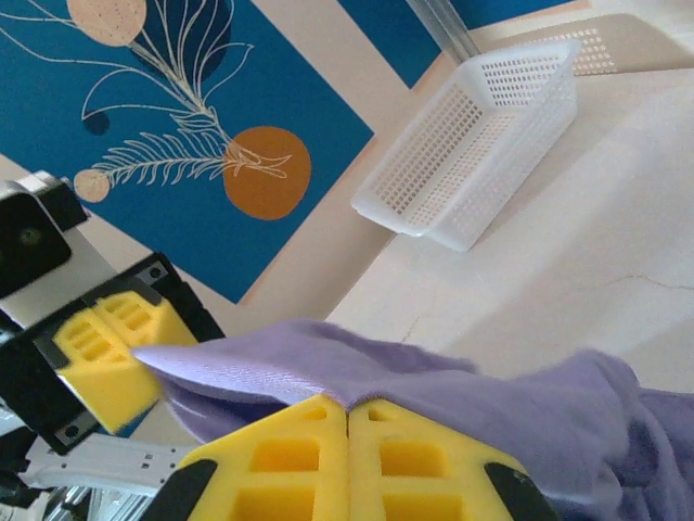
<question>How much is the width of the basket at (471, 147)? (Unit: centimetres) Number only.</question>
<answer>34.4</answer>
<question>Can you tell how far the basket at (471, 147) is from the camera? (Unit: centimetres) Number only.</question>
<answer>77.1</answer>
